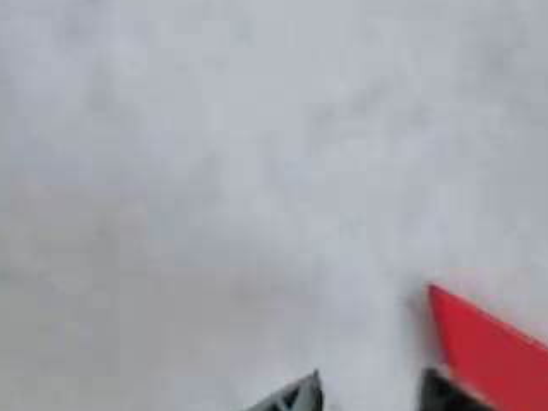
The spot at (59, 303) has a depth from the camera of 15.5 cm.
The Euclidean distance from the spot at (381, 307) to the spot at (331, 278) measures 1.1 cm.
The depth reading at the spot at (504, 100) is 15.2 cm.
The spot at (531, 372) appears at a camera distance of 14.5 cm.
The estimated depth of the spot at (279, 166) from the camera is 15.4 cm.
